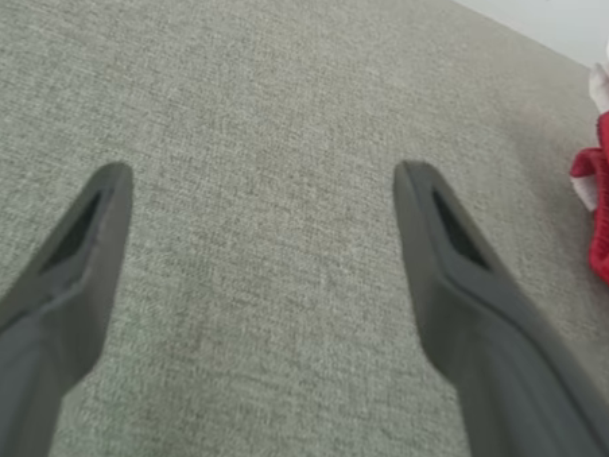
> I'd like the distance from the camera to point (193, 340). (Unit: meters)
0.161 meters.
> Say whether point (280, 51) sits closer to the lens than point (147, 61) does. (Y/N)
N.
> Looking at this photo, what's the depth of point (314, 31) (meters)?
0.277 meters.
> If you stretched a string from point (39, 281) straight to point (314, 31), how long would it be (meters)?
0.219 meters.
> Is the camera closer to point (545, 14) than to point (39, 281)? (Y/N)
N.
